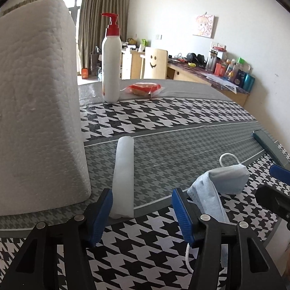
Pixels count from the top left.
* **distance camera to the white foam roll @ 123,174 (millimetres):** 145
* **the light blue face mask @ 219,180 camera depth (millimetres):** 122
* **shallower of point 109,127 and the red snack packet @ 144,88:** point 109,127
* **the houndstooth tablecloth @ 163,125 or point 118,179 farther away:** houndstooth tablecloth @ 163,125
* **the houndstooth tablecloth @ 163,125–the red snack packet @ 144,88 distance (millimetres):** 129
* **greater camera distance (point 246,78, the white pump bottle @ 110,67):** point 246,78
